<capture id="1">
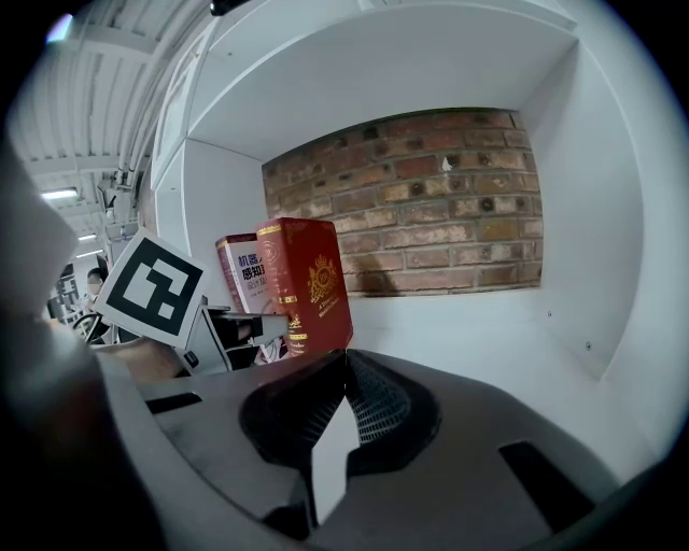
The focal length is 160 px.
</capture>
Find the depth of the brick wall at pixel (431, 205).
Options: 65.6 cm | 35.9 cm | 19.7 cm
35.9 cm
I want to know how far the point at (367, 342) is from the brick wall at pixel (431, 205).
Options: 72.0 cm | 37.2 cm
37.2 cm
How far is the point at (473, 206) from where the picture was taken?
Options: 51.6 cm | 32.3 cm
32.3 cm
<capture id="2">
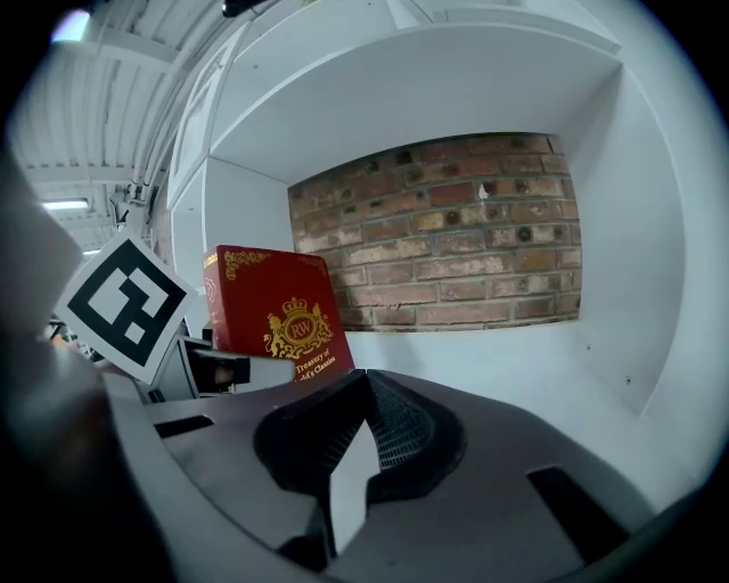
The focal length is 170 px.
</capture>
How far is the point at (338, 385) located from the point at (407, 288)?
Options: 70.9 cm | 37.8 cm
37.8 cm
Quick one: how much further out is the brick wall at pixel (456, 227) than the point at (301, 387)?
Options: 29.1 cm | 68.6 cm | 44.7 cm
29.1 cm
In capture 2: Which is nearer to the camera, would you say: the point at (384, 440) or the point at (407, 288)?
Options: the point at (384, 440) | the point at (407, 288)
the point at (384, 440)
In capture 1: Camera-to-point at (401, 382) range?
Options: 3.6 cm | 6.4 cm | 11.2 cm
6.4 cm
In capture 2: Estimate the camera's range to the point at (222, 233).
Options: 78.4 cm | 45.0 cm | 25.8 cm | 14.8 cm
25.8 cm
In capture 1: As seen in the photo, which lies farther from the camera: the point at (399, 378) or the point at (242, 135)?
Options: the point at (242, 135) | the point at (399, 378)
the point at (242, 135)
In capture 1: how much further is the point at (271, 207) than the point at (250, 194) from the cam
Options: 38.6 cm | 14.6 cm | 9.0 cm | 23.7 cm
14.6 cm
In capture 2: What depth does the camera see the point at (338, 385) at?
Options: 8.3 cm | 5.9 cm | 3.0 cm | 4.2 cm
8.3 cm
